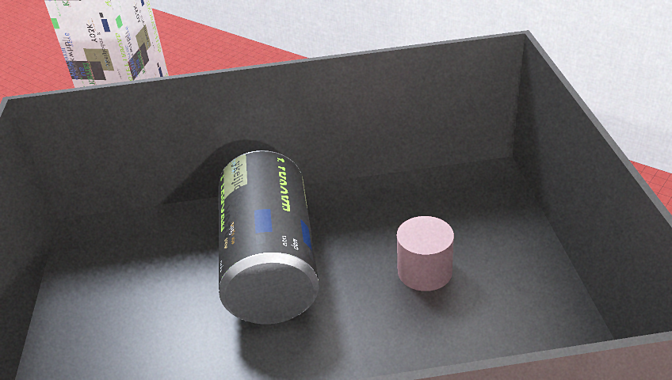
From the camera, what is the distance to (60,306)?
0.519m

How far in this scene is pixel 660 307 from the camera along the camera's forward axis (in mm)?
394

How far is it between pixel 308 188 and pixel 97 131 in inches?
6.93

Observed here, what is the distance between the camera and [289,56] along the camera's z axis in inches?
31.38

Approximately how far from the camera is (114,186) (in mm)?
585

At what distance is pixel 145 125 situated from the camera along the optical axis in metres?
0.553

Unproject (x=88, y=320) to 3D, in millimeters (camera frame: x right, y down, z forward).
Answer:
(-176, 93, 507)

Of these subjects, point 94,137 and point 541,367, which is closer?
point 541,367

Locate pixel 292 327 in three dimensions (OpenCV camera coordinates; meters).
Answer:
(-0.030, 0.094, 0.488)

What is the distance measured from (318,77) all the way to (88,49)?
26.7 centimetres

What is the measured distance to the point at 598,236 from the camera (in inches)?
18.21

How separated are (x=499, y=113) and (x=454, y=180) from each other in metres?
0.067

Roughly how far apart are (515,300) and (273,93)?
0.236 meters

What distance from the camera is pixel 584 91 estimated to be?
3.274 feet

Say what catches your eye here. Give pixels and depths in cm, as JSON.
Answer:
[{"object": "cylinder", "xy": [425, 252], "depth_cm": 48.4}]

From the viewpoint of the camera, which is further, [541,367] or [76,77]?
[76,77]

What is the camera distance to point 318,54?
1295mm
